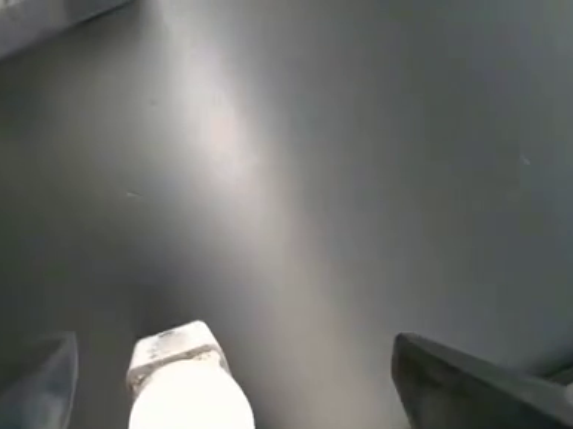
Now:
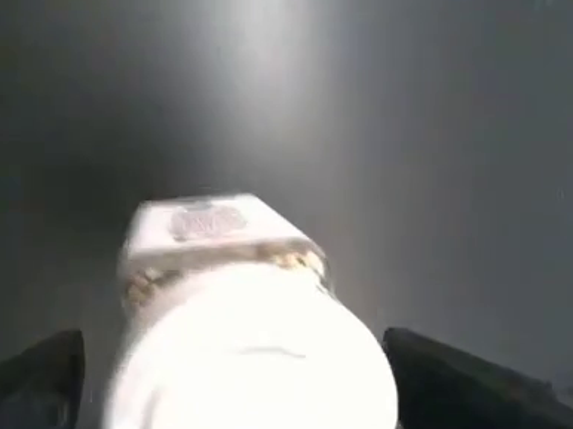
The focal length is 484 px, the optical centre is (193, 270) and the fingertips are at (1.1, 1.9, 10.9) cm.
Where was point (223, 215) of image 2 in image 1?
[176, 338]
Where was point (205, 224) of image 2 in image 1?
[166, 345]
